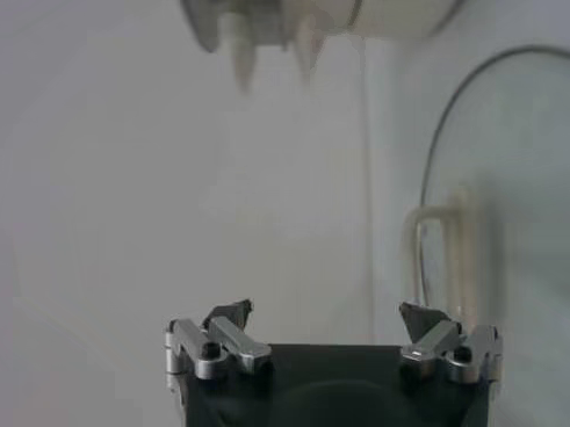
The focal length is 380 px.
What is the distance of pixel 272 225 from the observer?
663 mm

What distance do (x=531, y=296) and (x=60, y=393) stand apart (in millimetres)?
743

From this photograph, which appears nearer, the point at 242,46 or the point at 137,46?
the point at 242,46

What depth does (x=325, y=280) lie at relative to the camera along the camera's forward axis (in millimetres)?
663

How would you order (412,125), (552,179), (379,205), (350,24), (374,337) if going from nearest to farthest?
(552,179)
(350,24)
(412,125)
(379,205)
(374,337)

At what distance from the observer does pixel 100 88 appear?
66.7cm

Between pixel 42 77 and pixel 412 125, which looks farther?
pixel 42 77

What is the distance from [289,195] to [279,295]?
0.569 ft

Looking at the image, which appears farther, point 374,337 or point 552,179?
point 374,337

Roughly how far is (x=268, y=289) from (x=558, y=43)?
21.46 inches

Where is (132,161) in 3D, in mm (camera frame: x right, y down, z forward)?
(-257, -88, 667)

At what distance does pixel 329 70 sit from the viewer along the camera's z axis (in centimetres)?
65.2

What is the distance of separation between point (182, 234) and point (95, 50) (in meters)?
0.344

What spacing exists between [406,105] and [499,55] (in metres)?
0.189

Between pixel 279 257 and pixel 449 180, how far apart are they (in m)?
0.372

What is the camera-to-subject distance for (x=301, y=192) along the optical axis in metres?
0.660

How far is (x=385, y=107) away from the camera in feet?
1.710

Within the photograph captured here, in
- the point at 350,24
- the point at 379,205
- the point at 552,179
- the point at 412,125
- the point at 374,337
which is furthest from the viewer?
the point at 374,337

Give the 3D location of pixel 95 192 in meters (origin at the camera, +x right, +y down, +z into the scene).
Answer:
(-0.319, -0.036, 0.669)

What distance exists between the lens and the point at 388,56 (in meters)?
0.492

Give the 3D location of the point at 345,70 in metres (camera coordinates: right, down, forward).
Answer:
(0.104, -0.246, 0.650)

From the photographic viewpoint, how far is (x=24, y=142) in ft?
2.176

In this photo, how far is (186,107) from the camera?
2.176 ft
